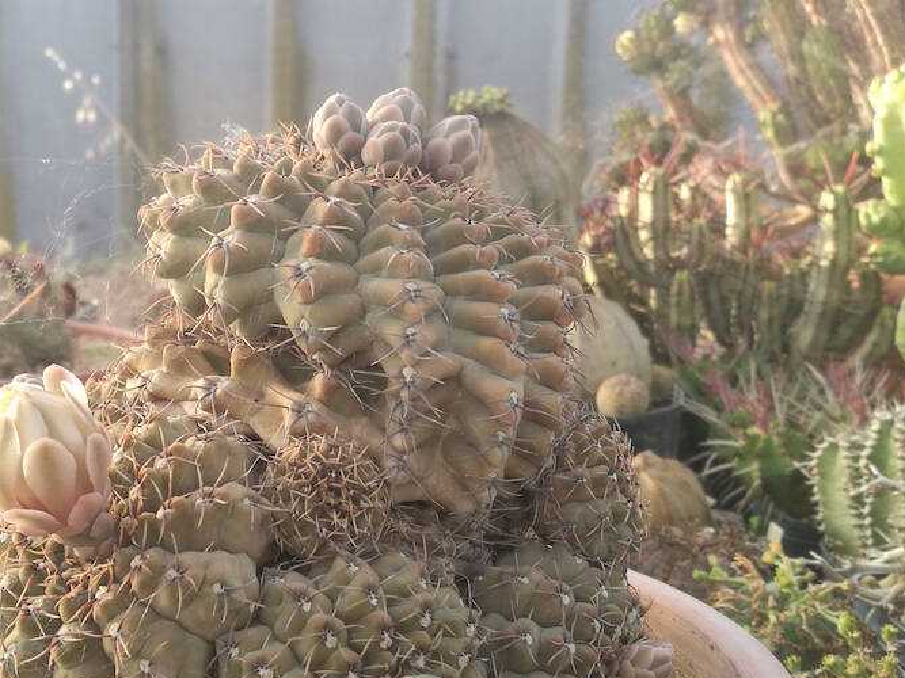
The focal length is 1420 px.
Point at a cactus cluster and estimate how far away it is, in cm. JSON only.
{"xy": [734, 267], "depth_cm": 108.0}
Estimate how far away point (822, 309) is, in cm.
101.9
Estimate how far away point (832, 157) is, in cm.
113.1
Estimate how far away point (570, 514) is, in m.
0.469
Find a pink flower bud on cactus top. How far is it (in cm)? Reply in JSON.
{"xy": [40, 459], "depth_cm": 39.2}
